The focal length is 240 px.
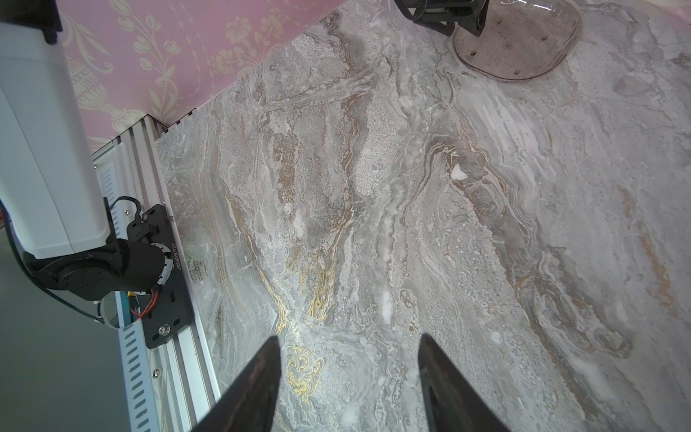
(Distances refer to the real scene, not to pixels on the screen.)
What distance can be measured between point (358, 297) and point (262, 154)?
0.846 feet

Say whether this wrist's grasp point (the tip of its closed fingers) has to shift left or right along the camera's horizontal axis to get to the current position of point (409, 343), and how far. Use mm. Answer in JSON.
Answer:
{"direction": "right", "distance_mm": 69}

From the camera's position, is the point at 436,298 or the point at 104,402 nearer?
the point at 436,298

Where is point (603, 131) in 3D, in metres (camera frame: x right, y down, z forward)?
(0.300, -0.087, 0.285)

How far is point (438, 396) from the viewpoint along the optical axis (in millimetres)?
67

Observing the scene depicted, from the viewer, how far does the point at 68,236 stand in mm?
226

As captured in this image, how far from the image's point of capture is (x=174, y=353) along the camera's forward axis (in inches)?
12.92

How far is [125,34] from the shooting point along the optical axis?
1.288 feet

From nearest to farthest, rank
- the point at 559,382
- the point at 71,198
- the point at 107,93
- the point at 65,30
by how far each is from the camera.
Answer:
the point at 71,198, the point at 559,382, the point at 65,30, the point at 107,93

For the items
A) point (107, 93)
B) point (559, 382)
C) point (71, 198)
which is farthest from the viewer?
point (107, 93)

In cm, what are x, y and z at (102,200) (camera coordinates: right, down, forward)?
(-23.9, -0.9, 23.6)

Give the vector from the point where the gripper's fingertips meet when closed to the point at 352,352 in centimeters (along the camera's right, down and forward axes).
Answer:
(0.6, 10.2, 18.4)

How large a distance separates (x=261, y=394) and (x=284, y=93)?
0.43 m

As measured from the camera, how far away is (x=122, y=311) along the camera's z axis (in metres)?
0.36

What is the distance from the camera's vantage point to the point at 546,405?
227 millimetres

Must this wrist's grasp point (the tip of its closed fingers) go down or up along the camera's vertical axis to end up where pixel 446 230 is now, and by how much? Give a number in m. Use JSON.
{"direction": "up", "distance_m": 0.028}

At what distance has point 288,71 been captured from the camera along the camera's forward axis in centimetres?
43.5

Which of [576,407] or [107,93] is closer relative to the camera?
[576,407]

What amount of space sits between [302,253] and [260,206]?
3.94 inches

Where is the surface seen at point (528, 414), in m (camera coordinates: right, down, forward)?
(0.170, 0.179, 0.228)

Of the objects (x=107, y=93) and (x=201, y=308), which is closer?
(x=201, y=308)

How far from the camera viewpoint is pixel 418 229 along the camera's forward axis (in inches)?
11.87

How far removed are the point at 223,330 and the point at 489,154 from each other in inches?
16.00

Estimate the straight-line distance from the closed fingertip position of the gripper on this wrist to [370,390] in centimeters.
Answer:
21.6

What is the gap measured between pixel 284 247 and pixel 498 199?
0.28m

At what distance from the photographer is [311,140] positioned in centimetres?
37.9

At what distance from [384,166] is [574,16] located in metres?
0.33
